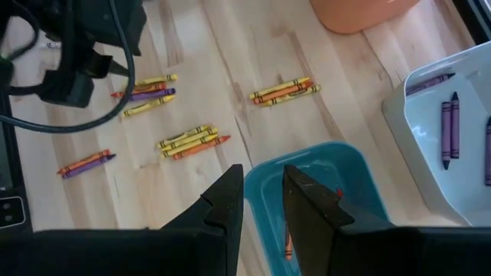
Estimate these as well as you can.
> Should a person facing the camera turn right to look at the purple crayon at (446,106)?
no
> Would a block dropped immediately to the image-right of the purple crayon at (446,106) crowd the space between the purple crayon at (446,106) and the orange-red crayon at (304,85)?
no
